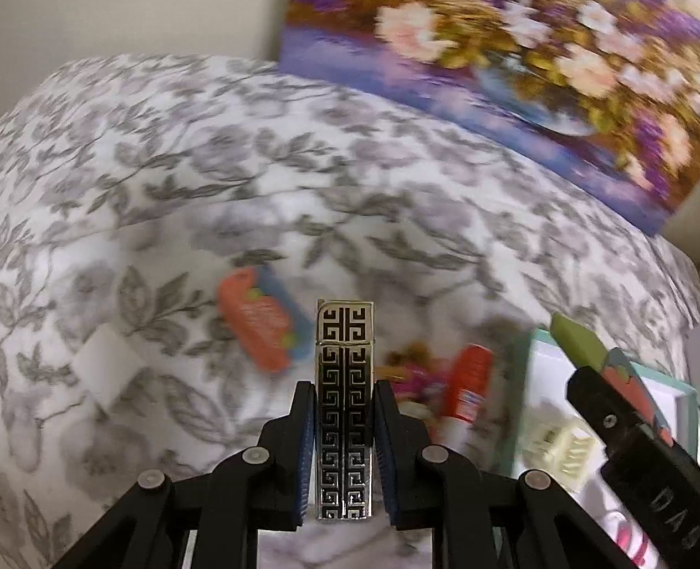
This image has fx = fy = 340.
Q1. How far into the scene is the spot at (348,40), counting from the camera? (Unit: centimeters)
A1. About 32.4 centimeters.

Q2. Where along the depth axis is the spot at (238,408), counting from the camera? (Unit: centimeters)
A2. About 19.0 centimeters.

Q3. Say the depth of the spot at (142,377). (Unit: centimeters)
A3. About 18.5 centimeters.

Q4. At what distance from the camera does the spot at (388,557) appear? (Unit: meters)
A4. About 0.158 meters.

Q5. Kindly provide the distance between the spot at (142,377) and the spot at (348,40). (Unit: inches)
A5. About 15.6 inches.

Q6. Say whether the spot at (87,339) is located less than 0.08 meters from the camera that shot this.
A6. No.

